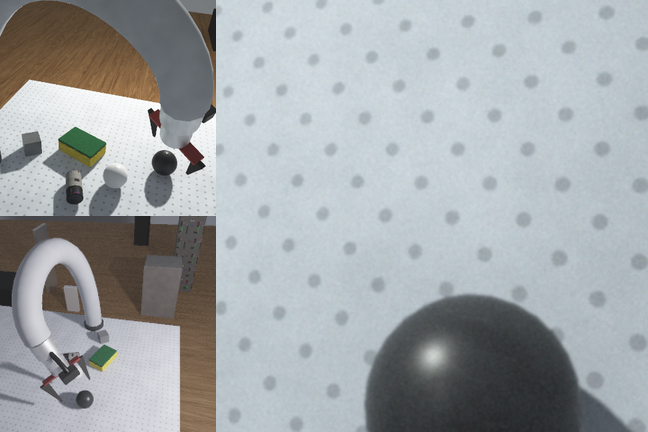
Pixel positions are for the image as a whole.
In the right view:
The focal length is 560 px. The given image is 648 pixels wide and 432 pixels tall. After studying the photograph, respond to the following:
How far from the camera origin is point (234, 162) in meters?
0.220

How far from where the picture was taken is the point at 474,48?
0.201 metres

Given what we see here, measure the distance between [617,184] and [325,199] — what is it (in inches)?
4.04

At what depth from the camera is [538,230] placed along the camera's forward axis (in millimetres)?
181

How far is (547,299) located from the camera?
0.578 ft

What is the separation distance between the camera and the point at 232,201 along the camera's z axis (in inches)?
8.55

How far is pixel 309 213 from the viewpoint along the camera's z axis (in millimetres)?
207

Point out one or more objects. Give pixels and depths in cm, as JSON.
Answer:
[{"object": "ball", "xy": [472, 406], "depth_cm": 12.1}]

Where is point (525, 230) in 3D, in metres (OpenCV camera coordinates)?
(0.031, 0.005, 0.183)

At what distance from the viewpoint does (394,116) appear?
0.205 metres

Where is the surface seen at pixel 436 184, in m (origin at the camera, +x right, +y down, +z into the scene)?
(0.001, -0.011, 0.195)

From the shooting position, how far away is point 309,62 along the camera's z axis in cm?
22.0
